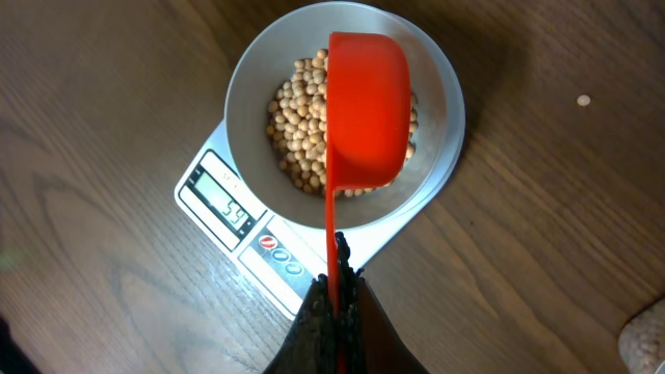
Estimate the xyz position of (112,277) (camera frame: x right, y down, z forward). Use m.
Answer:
(-0.210, 0.090, 0.324)

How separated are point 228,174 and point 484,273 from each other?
8.16 inches

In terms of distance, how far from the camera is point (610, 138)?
0.726 ft

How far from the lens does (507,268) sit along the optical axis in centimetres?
24.3

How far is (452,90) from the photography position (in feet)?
0.67

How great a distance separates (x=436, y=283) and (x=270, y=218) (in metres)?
0.14

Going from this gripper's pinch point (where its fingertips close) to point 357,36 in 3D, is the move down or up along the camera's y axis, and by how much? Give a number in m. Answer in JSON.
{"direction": "up", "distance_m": 0.093}

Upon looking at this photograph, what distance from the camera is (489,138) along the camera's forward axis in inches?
9.36

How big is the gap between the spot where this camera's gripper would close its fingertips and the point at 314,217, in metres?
0.10

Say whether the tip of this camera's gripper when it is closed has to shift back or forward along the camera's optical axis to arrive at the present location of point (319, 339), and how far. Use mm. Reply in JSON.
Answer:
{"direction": "back", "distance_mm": 29}

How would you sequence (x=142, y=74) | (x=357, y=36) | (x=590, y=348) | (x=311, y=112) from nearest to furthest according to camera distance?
(x=357, y=36), (x=311, y=112), (x=590, y=348), (x=142, y=74)

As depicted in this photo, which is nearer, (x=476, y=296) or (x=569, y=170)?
(x=569, y=170)

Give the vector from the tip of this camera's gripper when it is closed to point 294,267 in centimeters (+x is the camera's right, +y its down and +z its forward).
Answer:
(-2.6, 2.9, 16.5)

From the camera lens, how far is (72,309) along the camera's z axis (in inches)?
13.38

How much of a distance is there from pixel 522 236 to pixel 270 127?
0.628 ft

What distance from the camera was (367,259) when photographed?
0.800ft

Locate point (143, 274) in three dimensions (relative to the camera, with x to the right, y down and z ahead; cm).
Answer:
(-17.4, 8.4, 31.5)

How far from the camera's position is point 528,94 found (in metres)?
0.23

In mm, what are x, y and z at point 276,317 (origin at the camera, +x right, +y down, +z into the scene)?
(-45, 113, 288)

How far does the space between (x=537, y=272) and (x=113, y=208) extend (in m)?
0.36

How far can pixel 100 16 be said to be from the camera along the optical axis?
299mm

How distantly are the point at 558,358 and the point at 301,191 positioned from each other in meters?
0.22

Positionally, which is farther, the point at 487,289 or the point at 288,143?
the point at 487,289

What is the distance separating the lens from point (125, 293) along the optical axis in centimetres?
32.3

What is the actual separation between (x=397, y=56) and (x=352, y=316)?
0.10 metres

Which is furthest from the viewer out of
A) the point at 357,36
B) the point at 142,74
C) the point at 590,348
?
the point at 142,74
